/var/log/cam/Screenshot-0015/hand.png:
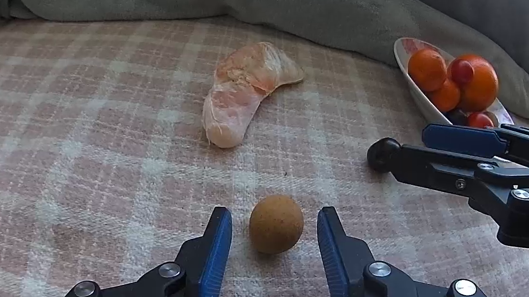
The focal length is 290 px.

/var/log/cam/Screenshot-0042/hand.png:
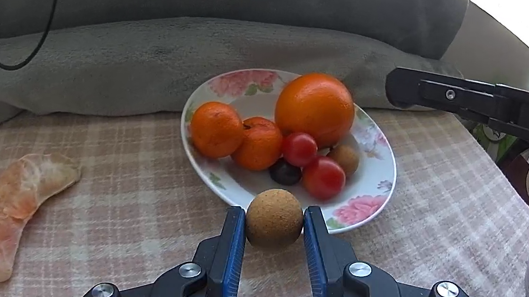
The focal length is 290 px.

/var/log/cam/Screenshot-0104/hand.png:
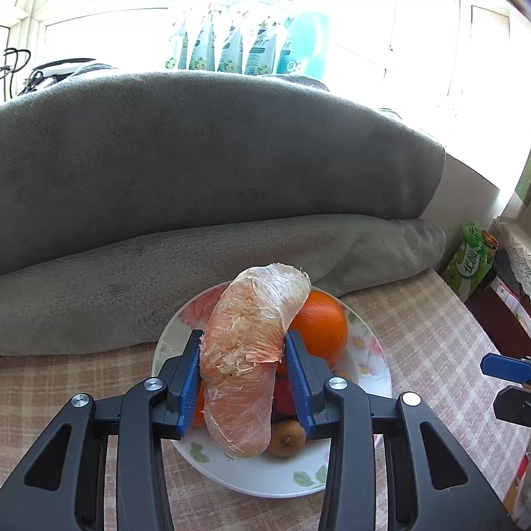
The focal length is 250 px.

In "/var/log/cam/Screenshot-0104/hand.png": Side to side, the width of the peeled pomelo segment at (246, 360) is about 1.3 inches.
